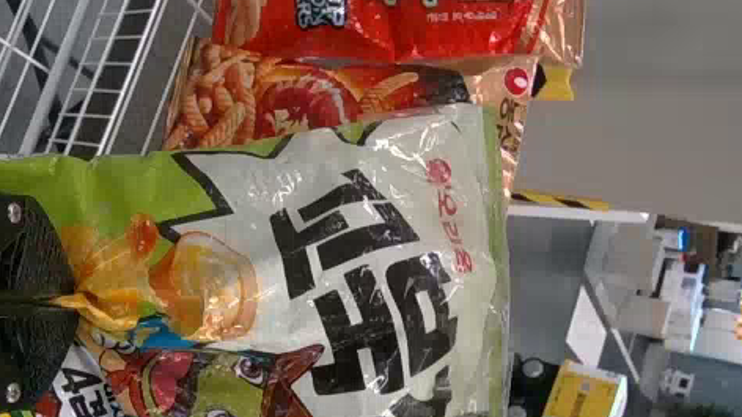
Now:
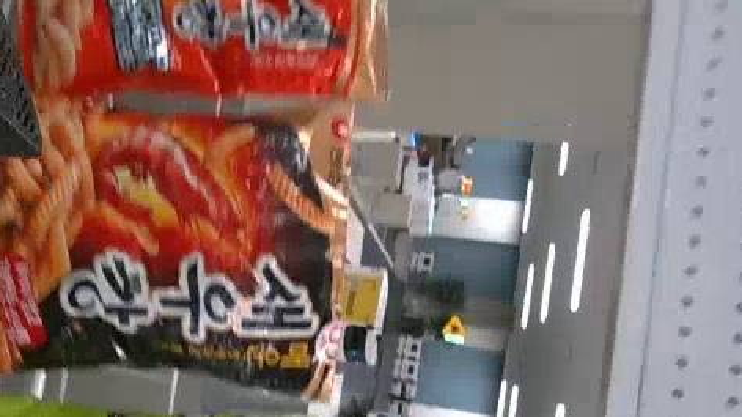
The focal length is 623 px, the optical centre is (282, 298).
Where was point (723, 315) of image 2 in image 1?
out of view
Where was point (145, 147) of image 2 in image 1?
[306, 89]
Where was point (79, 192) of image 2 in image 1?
[240, 130]
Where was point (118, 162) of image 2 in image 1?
[278, 103]
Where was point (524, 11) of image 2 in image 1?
out of view
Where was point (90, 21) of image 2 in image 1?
out of view
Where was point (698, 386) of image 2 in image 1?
out of view
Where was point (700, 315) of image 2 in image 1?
out of view
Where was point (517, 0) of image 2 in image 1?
out of view
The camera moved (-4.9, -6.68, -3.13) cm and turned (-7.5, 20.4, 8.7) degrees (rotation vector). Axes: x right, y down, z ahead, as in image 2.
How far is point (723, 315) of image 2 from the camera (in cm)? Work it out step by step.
Match in image 1: out of view, so can't triangulate
Depth ≈ 31.5 cm
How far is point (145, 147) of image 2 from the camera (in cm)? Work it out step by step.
Match in image 1: (306, 89)
Lens distortion: small
Without the rotation = (306, 89) rotated by (7.5, -20.4, -8.7) degrees = (29, -7)
Parallax in y = -7 - 147 = -154 px
Pixels from centre = -7 - 298 = -305 px
Depth = (focal length · move down - pixels from centre · move ahead) / parallax = (623 · (-6.68) - (-305) · (-3.13)) / (-154) = (-4161.64 - 954.65) / (-154) = -5116.29 / (-154) = 33.2 cm
